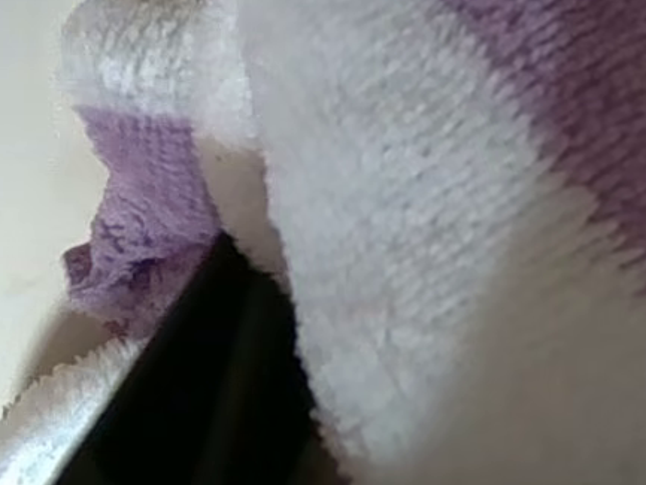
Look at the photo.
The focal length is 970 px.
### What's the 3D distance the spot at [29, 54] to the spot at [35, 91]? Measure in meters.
0.005 meters.

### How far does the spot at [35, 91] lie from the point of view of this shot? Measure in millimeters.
142 millimeters.

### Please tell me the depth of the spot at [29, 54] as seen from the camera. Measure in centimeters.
14.0 centimeters.

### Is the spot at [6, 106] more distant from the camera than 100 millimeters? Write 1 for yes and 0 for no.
1

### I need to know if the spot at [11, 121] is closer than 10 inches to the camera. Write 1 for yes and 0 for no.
1

